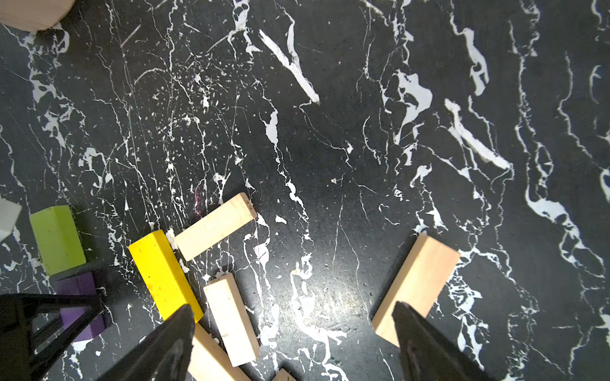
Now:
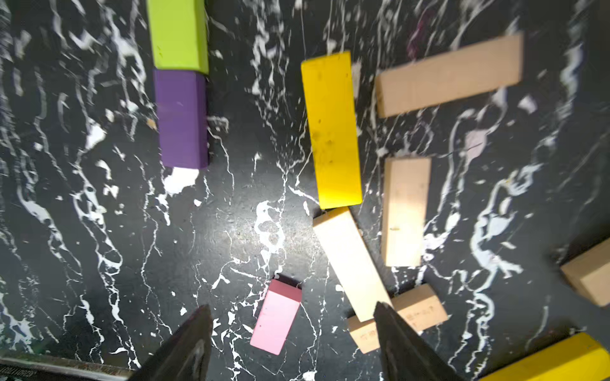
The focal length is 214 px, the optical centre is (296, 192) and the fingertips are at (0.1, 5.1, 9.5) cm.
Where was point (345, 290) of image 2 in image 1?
out of view
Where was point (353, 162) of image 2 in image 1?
[179, 296]
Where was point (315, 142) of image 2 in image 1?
[151, 290]
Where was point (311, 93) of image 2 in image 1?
[139, 261]
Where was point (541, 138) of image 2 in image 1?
[301, 236]
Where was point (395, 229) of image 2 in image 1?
[225, 335]
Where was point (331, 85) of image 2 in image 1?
[148, 253]
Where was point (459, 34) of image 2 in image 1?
[221, 195]
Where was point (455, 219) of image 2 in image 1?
[276, 309]
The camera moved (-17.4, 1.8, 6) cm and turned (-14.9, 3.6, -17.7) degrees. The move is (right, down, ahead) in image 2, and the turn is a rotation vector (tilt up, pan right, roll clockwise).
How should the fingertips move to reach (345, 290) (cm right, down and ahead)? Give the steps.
In image 1: out of view, so can't triangulate
Depth by eye: about 17.0 cm
Right of the camera: about 3.9 cm
Down from the camera: about 7.3 cm
Offset = (right, down, depth) - fingertips = (3.9, 7.3, 17.0) - (0.1, 5.1, 9.5) = (3.8, 2.2, 7.5) cm
Is that point where the fingertips would close? no
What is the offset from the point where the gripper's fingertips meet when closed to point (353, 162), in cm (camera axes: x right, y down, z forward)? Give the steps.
In image 1: (179, 296)
Lens distortion: small
With the camera's turn undone = (179, 296) rotated by (14.9, -3.6, 17.7) degrees = (152, 197)
Parallax in x = 152 - 353 = -201 px
Pixels from centre = 152 - 296 = -144 px
Depth = (focal length * move right - pixels from centre * move ahead) / parallax = (214 * (-17.4) - (-144) * 6) / (-201) = (-3723.6 - (-864)) / (-201) = -2859.6 / (-201) = 14.2 cm
Right of the camera = (x - centre x) * depth / focal length = (353 - 296) * 14.2 / 214 = 3.8 cm
Down from the camera = (y - centre y) * depth / focal length = (162 - 192) * 14.2 / 214 = -2.0 cm
Offset = (right, down, depth) - fingertips = (3.8, -2.0, 14.2) - (0.1, 5.1, 9.5) = (3.7, -7.1, 4.7) cm
Is that point where the fingertips would close? no
